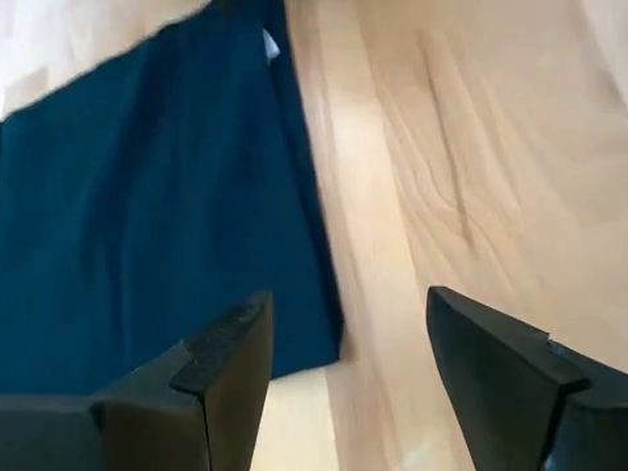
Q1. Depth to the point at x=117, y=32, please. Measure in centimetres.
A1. That's 30.0 cm.

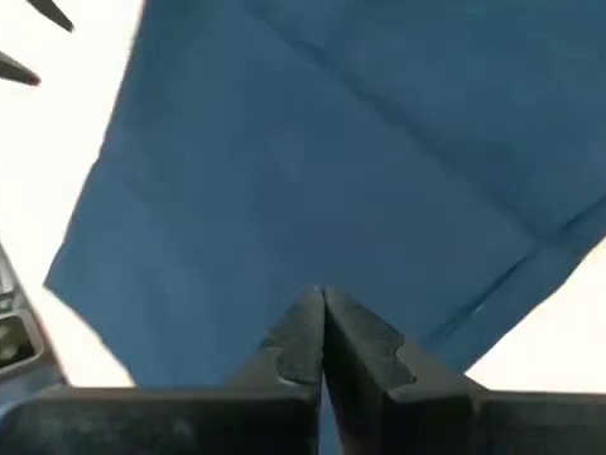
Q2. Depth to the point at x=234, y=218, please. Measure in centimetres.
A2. That's 20.2 cm.

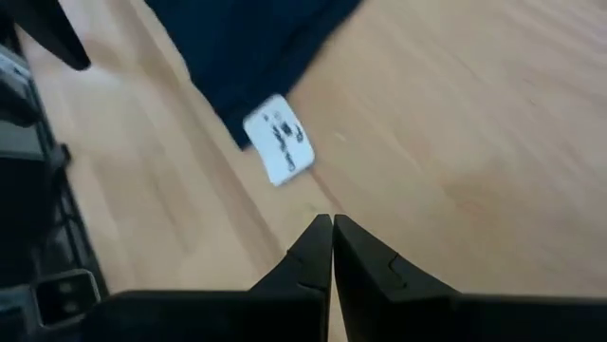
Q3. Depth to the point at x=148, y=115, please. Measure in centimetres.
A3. That's 26.4 cm.

